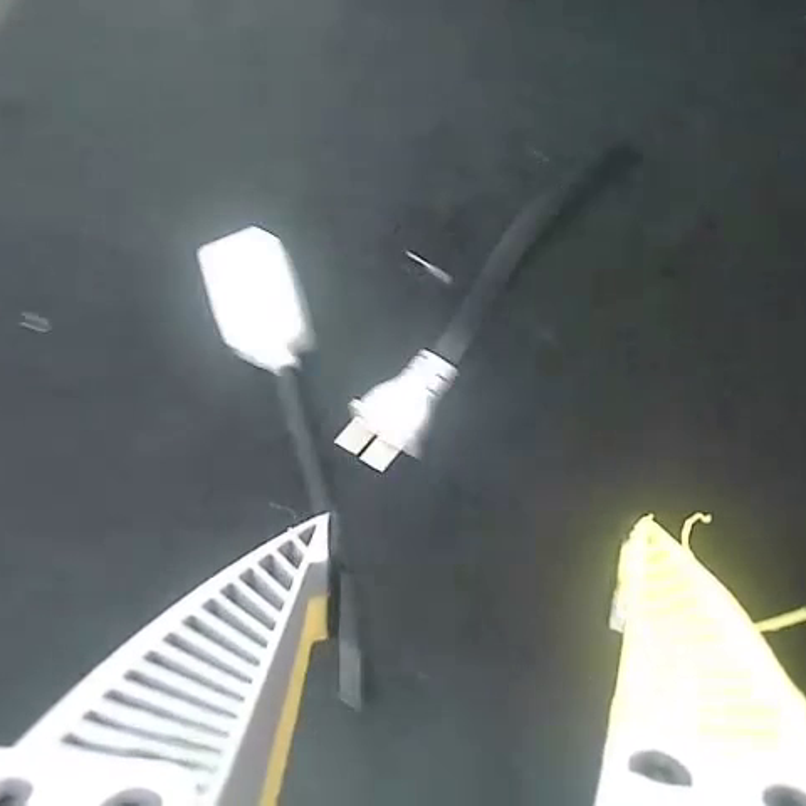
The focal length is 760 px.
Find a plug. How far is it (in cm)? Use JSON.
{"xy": [390, 418], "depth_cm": 29.8}
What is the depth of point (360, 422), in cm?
30.0
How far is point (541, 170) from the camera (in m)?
0.321
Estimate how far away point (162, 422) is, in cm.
32.1
